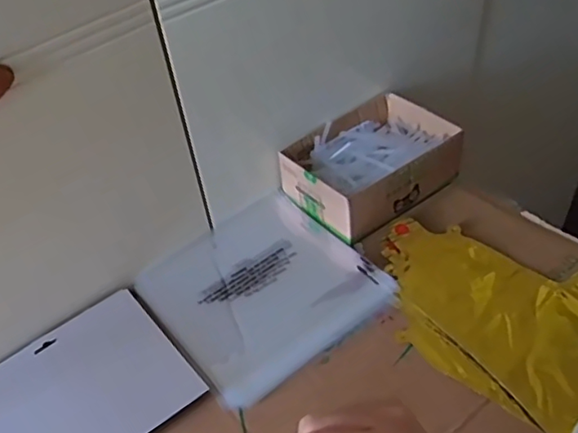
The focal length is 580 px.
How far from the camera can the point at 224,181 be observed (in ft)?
2.783

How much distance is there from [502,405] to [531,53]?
0.818 meters

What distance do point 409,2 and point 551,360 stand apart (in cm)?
50.3

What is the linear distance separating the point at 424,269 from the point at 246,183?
0.332m

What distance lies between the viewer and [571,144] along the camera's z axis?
127.6cm

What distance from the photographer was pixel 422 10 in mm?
807

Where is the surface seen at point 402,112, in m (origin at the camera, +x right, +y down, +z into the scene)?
(0.146, -0.132, 0.756)

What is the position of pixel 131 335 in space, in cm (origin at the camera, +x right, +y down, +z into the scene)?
(-16.1, 12.2, 58.7)

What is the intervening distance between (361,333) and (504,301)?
0.150m

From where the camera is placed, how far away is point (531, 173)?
4.260ft

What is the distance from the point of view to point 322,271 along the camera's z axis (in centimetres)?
63.9

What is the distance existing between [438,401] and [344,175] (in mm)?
265

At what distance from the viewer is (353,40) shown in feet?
2.719

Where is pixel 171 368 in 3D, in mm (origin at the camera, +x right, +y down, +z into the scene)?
(-113, 147, 554)

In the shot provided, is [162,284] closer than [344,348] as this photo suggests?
No

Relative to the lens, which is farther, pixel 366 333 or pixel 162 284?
pixel 162 284

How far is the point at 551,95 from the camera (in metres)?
1.189

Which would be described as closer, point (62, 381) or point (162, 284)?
point (62, 381)

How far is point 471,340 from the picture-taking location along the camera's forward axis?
22.02 inches

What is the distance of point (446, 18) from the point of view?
32.09 inches

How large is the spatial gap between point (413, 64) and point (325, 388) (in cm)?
52.5
